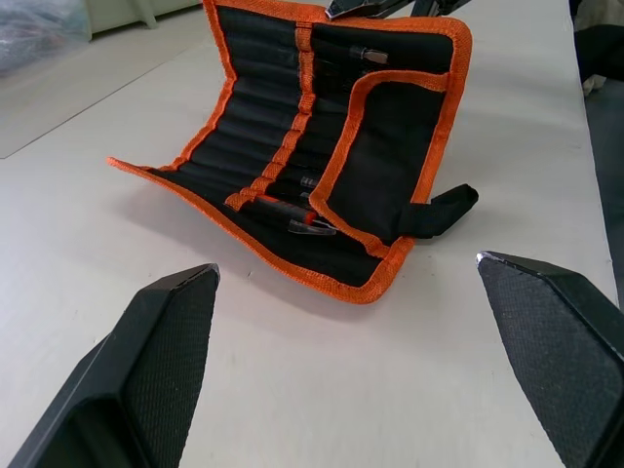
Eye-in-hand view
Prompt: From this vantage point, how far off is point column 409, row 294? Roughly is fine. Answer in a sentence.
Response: As far as I can tell, point column 409, row 294 is 18 centimetres from the camera.

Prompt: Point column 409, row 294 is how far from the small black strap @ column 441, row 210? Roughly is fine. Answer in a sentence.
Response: distance from the small black strap @ column 441, row 210 to point column 409, row 294 is roughly 5 centimetres

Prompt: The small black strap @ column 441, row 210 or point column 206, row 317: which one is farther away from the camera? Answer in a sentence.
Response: Of the pair the small black strap @ column 441, row 210 and point column 206, row 317, the one farther out is the small black strap @ column 441, row 210.

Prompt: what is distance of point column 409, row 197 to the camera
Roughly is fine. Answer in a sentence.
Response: Relative to the camera, point column 409, row 197 sits at a depth of 22 centimetres.

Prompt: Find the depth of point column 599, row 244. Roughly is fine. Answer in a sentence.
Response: As far as I can tell, point column 599, row 244 is 20 centimetres from the camera.

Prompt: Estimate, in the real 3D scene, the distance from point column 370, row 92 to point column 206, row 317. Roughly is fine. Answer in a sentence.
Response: The distance from point column 370, row 92 to point column 206, row 317 is 18 centimetres.

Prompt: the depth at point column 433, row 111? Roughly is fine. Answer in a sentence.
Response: Point column 433, row 111 lies at roughly 22 centimetres from the camera.

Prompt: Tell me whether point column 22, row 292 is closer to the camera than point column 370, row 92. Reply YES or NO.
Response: YES

